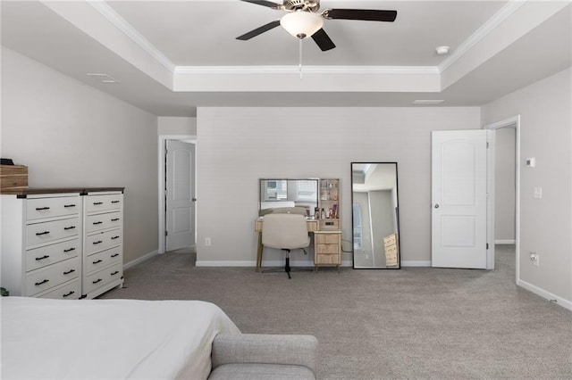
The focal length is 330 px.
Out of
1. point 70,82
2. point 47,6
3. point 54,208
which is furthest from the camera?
point 70,82

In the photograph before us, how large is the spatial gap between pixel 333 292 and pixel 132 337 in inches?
113

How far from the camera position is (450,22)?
299 cm

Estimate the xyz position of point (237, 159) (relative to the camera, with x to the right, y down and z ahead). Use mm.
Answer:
(-759, -481, 5082)

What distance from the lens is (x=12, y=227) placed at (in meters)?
2.54

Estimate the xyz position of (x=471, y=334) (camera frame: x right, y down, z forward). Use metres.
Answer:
(1.53, 1.20, 2.69)

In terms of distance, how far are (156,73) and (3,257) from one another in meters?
2.35

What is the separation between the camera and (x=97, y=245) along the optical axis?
11.3 ft

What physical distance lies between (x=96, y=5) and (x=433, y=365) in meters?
3.75

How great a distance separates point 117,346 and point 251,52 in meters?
3.28

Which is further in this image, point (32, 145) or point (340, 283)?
point (340, 283)

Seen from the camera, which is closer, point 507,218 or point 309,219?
point 309,219

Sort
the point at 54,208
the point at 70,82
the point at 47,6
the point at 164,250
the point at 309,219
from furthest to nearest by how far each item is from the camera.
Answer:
the point at 164,250
the point at 309,219
the point at 70,82
the point at 54,208
the point at 47,6

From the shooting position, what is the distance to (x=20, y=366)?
1.06 meters

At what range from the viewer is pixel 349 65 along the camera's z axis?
4078 mm

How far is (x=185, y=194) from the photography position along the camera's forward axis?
635cm

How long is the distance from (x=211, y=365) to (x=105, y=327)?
0.48 metres

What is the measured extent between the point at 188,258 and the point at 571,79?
5559 mm

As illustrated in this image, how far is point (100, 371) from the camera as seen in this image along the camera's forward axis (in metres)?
1.04

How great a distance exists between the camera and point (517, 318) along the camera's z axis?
301 centimetres

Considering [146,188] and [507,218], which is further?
[507,218]

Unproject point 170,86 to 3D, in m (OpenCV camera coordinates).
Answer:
(-1.45, -1.30, 4.10)

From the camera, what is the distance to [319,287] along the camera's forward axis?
157 inches
